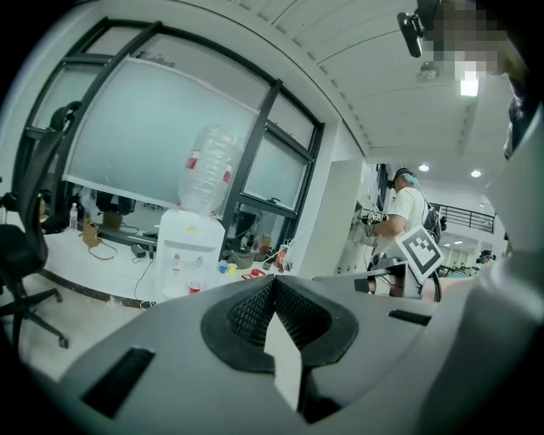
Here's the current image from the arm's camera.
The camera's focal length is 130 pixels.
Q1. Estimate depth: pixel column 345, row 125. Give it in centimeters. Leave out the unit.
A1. 173.6

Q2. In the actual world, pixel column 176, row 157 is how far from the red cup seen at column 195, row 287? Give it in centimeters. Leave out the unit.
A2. 103.6

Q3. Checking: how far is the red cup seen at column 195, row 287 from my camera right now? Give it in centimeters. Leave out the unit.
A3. 55.8

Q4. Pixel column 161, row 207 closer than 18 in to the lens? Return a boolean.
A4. false

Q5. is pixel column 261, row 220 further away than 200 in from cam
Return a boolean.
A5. false

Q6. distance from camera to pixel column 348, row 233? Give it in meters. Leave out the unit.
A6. 1.206

